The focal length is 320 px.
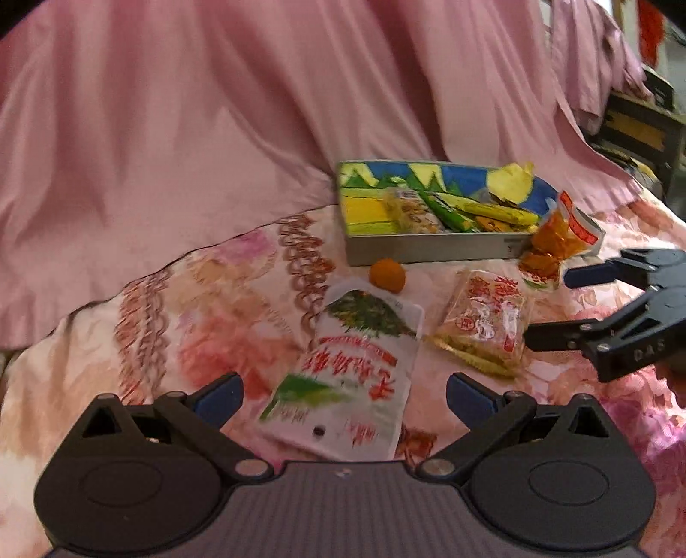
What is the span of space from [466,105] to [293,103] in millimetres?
298

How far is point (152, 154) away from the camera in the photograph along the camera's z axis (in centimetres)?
37.0

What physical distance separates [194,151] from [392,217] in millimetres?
312

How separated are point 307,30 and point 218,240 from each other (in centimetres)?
33.7

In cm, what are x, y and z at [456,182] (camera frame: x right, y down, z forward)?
(19.3, -19.8, 49.8)

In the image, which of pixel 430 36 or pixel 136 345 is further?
pixel 430 36

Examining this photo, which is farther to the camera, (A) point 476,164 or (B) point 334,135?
(A) point 476,164

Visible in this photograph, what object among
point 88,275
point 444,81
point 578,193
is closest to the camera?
point 88,275

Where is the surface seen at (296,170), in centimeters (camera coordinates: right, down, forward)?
(-7.8, -20.6, 48.3)

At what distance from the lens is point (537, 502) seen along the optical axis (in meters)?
0.043

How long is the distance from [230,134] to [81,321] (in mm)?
351

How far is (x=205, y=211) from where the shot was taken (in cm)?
40.0

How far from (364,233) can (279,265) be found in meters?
0.115

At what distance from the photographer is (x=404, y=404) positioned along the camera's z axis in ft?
0.674

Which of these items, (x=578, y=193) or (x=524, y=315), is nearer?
(x=524, y=315)

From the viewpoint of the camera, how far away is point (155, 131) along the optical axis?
361 mm

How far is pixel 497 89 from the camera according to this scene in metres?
0.454

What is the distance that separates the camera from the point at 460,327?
24.0 centimetres

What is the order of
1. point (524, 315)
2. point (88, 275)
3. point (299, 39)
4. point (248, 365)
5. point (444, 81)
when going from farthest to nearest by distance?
point (444, 81)
point (299, 39)
point (88, 275)
point (524, 315)
point (248, 365)

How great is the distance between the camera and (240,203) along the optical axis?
16.60 inches

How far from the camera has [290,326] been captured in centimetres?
26.1

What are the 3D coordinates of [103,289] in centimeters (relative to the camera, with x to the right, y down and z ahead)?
(-26.5, -0.9, 27.6)

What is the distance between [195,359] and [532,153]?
652mm
